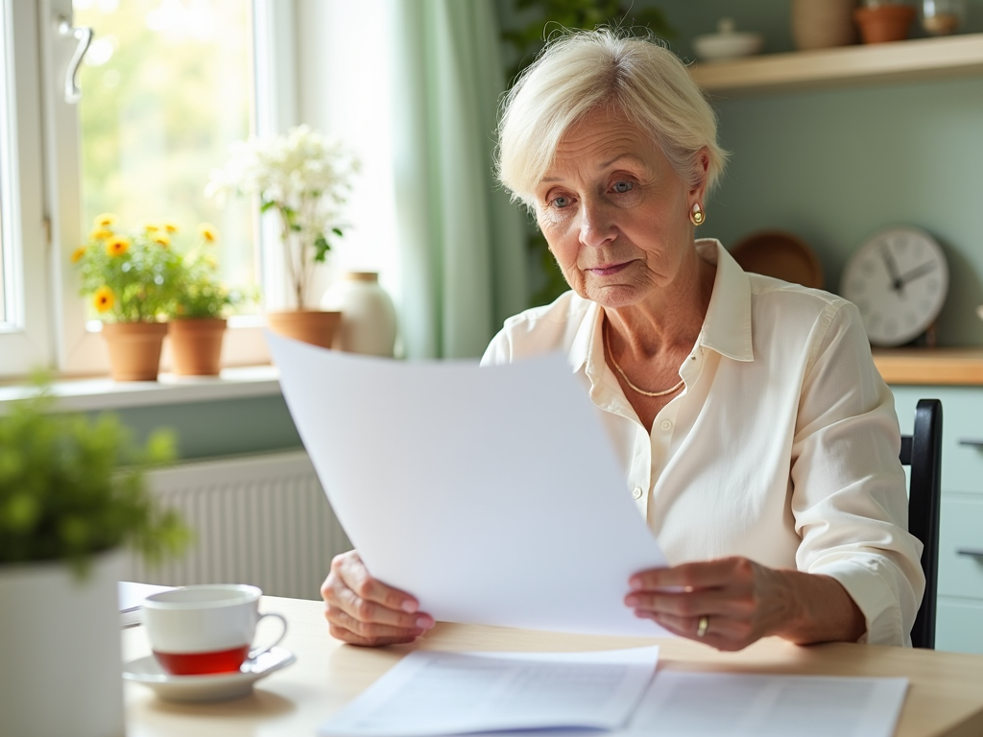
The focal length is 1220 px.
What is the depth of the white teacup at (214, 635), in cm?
94.9
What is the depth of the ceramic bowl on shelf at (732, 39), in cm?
349.4
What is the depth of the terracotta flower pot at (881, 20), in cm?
324.2
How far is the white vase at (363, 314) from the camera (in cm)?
294.9
